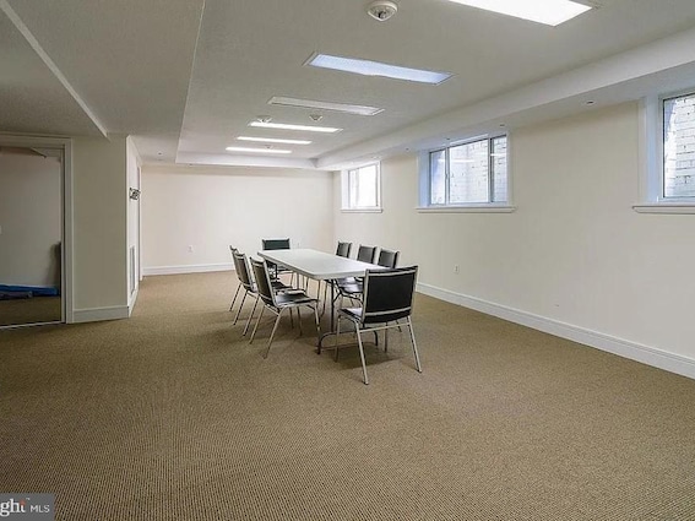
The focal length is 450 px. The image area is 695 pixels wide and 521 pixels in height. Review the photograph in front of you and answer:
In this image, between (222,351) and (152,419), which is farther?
(222,351)

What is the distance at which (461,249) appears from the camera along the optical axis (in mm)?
6043

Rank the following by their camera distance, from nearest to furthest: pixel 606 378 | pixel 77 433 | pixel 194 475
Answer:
pixel 194 475 < pixel 77 433 < pixel 606 378

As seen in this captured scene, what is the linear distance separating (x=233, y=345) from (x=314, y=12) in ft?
9.63

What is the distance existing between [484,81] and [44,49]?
127 inches

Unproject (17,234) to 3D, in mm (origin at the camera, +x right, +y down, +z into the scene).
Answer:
(-4998, -391, 7039)

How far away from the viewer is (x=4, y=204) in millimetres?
6925

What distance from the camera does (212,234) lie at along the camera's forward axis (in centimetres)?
959

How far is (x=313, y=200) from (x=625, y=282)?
7425 millimetres

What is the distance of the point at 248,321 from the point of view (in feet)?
16.8

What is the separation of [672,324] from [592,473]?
2036mm

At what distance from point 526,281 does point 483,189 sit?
146cm

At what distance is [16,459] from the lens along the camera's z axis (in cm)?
231

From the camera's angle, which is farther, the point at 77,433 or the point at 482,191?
the point at 482,191

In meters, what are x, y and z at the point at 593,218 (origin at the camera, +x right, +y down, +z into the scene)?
(2.31, -0.39, 4.14)

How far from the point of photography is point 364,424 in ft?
8.70

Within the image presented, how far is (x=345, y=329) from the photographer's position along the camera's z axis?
484 cm

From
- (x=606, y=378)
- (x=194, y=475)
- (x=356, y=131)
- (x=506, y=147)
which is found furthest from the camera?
(x=356, y=131)

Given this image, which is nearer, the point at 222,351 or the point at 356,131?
the point at 222,351

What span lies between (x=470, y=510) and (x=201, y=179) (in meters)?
8.80

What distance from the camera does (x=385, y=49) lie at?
10.4 feet

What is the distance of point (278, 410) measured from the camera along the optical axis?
9.44 feet

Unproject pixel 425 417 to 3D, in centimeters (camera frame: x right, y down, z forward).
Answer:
(48, 96, 273)
